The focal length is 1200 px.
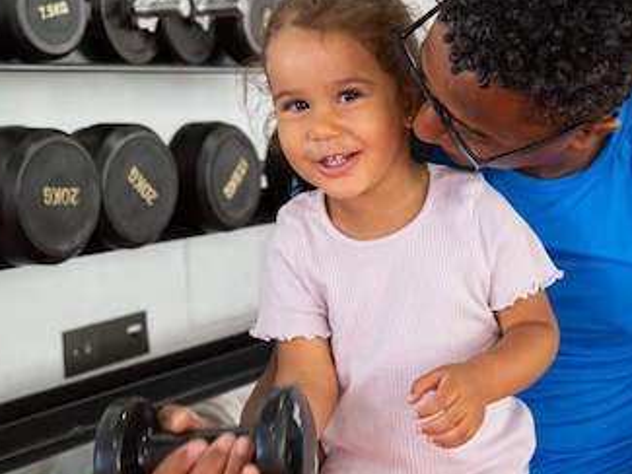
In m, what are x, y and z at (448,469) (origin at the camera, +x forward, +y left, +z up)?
(1.14, -0.13, -0.22)

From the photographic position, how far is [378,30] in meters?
1.19

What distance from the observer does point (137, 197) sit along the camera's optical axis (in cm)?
231

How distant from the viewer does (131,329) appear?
2.95 meters

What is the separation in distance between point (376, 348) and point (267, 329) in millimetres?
110

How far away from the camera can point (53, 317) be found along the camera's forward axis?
275cm

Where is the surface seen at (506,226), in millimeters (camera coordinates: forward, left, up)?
(1161, -185, 10)

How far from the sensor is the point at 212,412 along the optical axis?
2.55 meters

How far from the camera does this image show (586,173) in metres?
1.21

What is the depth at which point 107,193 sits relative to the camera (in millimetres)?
2238

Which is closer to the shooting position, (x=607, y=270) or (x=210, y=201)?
(x=607, y=270)

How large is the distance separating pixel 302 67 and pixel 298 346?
0.27 meters

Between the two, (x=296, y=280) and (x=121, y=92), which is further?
(x=121, y=92)

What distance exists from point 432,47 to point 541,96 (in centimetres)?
13

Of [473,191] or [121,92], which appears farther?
[121,92]

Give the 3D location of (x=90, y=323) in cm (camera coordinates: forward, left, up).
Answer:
(285, 52, -20)

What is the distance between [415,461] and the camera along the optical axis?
1.14 metres

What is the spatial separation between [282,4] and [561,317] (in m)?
0.43

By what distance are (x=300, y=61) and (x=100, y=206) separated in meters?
1.13

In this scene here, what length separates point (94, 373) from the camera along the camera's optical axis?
2799 millimetres

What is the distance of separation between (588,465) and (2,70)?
1688mm
